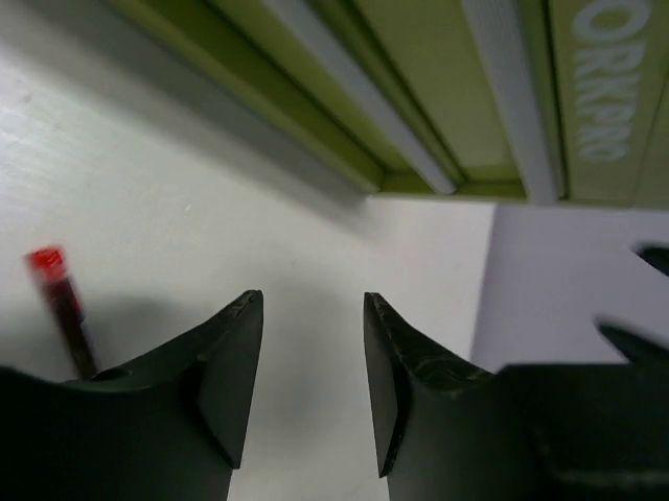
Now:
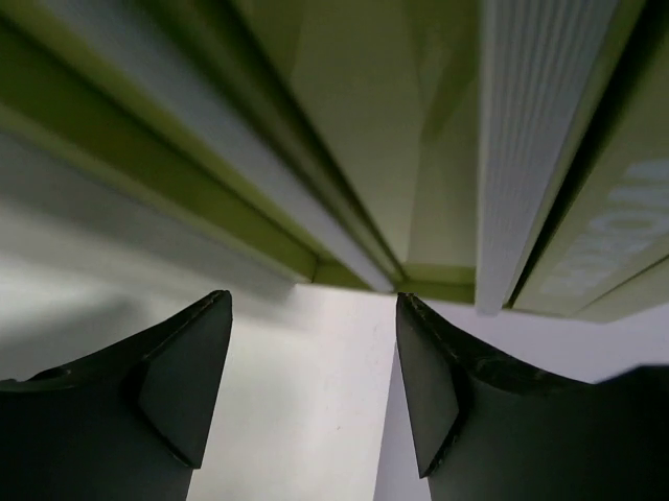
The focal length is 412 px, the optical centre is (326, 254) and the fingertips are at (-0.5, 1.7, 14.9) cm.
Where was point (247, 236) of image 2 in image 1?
[316, 132]
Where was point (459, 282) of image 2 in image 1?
[512, 178]
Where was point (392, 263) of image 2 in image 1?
[454, 165]
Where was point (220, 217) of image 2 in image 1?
[292, 110]
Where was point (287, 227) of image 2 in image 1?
[353, 129]
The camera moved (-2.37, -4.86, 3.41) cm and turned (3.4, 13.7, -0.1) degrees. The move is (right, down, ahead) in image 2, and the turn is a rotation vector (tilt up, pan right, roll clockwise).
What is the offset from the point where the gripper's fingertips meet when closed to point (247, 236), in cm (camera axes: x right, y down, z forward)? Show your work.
In image 1: (316, 132)
Lens distortion: small
Without the rotation = (316, 132) rotated by (-3.4, -13.7, 0.1) degrees = (216, 154)
Shift in y = 154 - 236 = -82 px
Pixels from centre = 154 - 254 = -100 px
Depth = (focal length * move down - pixels from centre * move ahead) / shift = (412 * (-4.86) - (-100) * 3.41) / (-82) = (-2002.32 - (-341)) / (-82) = -1661.32 / (-82) = 20.3 cm
Right of the camera = (x - centre x) * depth / focal length = (247 - 326) * 20.3 / 412 = -3.9 cm
Down from the camera = (y - centre y) * depth / focal length = (236 - 254) * 20.3 / 412 = -0.9 cm
From the fingertips = (right, down, depth) - fingertips = (-3.9, -0.9, 20.3) - (-0.5, 1.7, 14.9) = (-3.4, -2.6, 5.4) cm
Between the fingers? no
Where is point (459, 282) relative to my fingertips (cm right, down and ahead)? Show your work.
In image 1: (512, 178)
Lens distortion: small
Without the rotation = (512, 178) rotated by (-3.4, -13.7, 0.1) degrees = (402, 208)
Shift in y = 208 - 282 = -74 px
Pixels from centre = 208 - 254 = -46 px
Depth = (focal length * move down - pixels from centre * move ahead) / shift = (412 * (-4.86) - (-46) * 3.41) / (-74) = (-2002.32 - (-156.86)) / (-74) = -1845.46 / (-74) = 24.9 cm
Right of the camera = (x - centre x) * depth / focal length = (459 - 326) * 24.9 / 412 = 8.0 cm
Down from the camera = (y - centre y) * depth / focal length = (282 - 254) * 24.9 / 412 = 1.7 cm
From the fingertips = (right, down, depth) - fingertips = (8.0, 1.7, 24.9) - (-0.5, 1.7, 14.9) = (8.5, 0.0, 10.0) cm
Between the fingers? no
